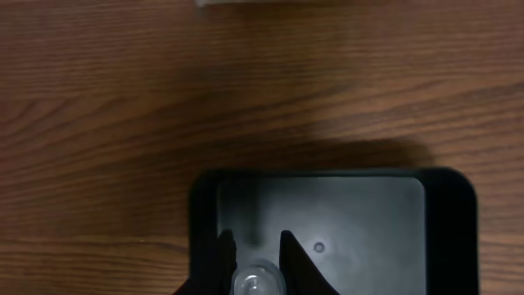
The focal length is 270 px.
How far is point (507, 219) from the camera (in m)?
0.204
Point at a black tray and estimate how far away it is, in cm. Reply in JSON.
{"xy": [381, 222], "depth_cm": 21.0}
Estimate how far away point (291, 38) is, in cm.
22.3
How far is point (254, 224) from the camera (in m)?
0.217
